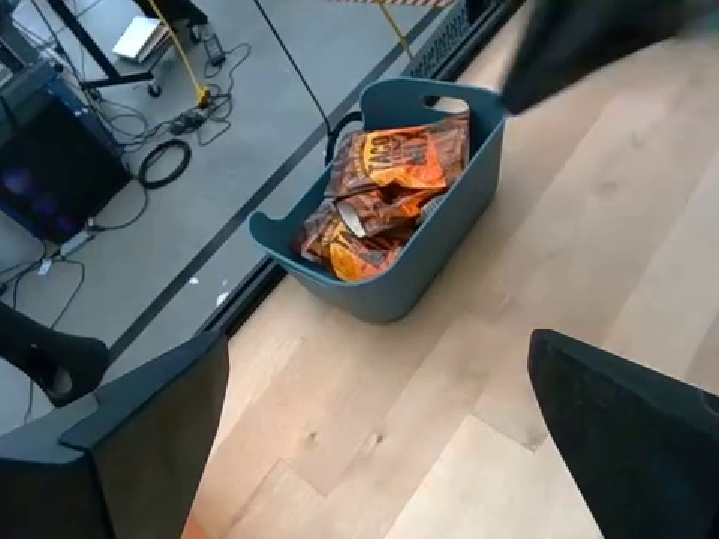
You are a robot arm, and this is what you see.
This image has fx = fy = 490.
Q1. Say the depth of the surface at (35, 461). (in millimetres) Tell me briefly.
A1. The estimated depth of the surface at (35, 461) from the camera is 49 millimetres.

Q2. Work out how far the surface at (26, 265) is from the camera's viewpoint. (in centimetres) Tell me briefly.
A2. The camera is separated from the surface at (26, 265) by 218.9 centimetres.

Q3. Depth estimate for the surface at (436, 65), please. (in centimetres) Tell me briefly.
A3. The surface at (436, 65) is at a depth of 55.6 centimetres.

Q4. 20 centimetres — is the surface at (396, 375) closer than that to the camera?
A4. no

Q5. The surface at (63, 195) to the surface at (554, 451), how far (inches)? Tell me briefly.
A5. A string stretched from the surface at (63, 195) to the surface at (554, 451) would measure 93.8 inches.

